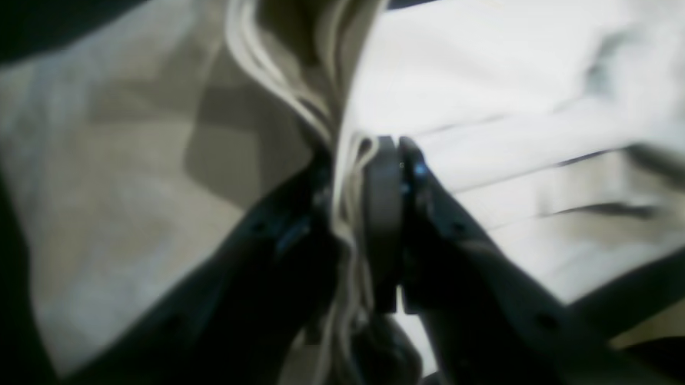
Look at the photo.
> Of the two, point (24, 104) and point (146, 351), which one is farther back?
point (24, 104)
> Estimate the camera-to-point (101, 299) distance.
about 170 millimetres
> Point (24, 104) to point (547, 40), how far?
about 272 millimetres
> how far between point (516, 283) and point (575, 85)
about 231 millimetres
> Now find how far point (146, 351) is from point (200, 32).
about 159 millimetres
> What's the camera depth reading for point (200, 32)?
about 183 millimetres
